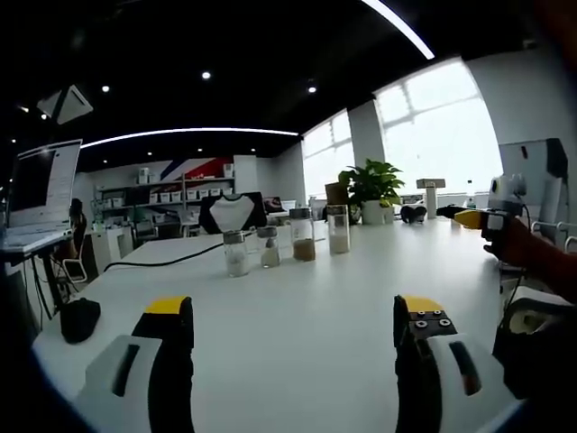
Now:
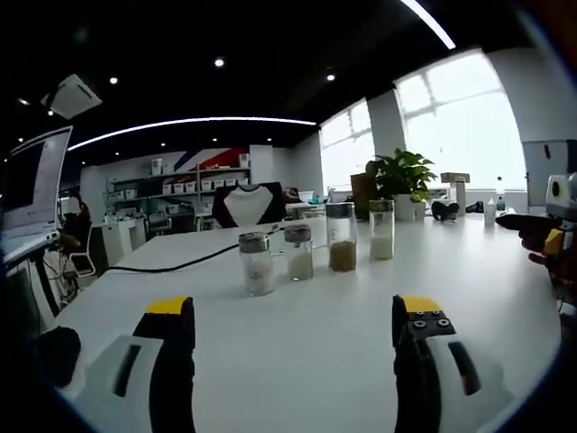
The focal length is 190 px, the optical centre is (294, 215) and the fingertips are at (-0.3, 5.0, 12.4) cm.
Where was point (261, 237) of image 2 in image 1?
[239, 232]
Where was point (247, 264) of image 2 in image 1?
[229, 254]
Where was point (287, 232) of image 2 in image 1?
[258, 230]
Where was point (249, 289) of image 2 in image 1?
[230, 271]
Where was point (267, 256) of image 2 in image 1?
[243, 247]
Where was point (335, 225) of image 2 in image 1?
[298, 226]
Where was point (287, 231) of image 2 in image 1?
[259, 230]
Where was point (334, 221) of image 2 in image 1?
[297, 222]
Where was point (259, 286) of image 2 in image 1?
[237, 269]
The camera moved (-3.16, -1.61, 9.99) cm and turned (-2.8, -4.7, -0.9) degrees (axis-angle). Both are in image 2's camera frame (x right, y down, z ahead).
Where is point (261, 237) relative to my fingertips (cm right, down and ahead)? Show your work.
Match in image 1: (239, 232)
Lens distortion: small
Corrected for the turn = (239, 232) rotated by (2.8, 4.7, 0.9) degrees = (255, 222)
Parallax in y = 222 - 237 = -15 px
Pixels from centre = 222 - 215 = 7 px
Depth = (focal length · move down - pixels from centre · move ahead) / parallax = (190 · (-1.61) - 7 · 9.99) / (-15) = (-305.9 - 69.93) / (-15) = -375.83 / (-15) = 25.1 cm
Right of the camera = (x - centre x) · depth / focal length = (261 - 294) · 25.1 / 190 = -4.4 cm
Down from the camera = (y - centre y) · depth / focal length = (237 - 215) · 25.1 / 190 = 2.9 cm
From the fingertips = (right, down, depth) - fingertips = (-4.4, 2.9, 25.1) - (-0.3, 5.0, 12.4) = (-4.1, -2.1, 12.7) cm
Is that point where the fingertips would close? no
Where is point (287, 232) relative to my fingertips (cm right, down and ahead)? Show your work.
Match in image 1: (258, 230)
Lens distortion: small
Corrected for the turn = (258, 230) rotated by (2.8, 4.7, 0.9) degrees = (274, 220)
Parallax in x = 274 - 287 = -13 px
Pixels from centre = 274 - 294 = -20 px
Depth = (focal length · move right - pixels from centre · move ahead) / parallax = (190 · (-3.16) - (-20) · 9.99) / (-13) = (-600.4 - (-199.8)) / (-13) = -400.6 / (-13) = 30.8 cm
Right of the camera = (x - centre x) · depth / focal length = (287 - 294) · 30.8 / 190 = -1.1 cm
Down from the camera = (y - centre y) · depth / focal length = (232 - 215) · 30.8 / 190 = 2.8 cm
From the fingertips = (right, down, depth) - fingertips = (-1.1, 2.8, 30.8) - (-0.3, 5.0, 12.4) = (-0.8, -2.2, 18.4) cm
Is that point where the fingertips would close? no
